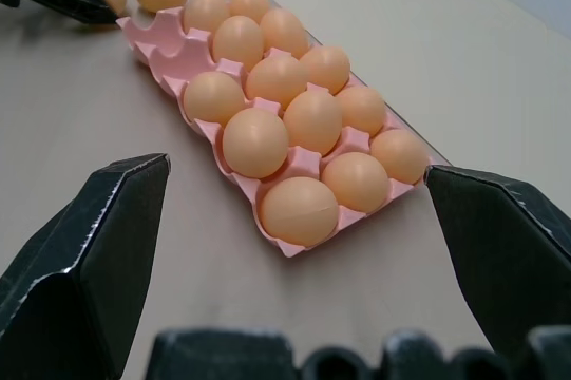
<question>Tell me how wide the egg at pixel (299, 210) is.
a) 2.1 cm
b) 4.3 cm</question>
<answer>b) 4.3 cm</answer>
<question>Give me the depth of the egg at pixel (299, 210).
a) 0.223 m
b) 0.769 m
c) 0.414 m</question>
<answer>a) 0.223 m</answer>
